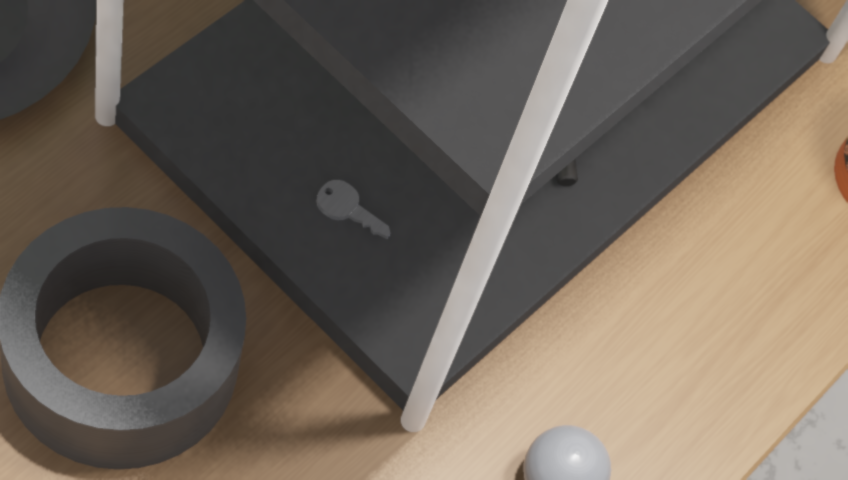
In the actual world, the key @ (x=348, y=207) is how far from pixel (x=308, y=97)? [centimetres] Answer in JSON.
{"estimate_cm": 6.5}
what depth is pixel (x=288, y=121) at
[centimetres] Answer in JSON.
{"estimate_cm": 92.0}
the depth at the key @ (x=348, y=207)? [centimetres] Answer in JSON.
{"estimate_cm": 89.9}
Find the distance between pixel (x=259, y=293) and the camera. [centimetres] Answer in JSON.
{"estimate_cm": 89.3}
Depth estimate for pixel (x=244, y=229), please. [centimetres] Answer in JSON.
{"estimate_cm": 88.8}
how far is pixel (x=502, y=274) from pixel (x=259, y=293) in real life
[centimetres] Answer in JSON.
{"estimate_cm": 11.6}
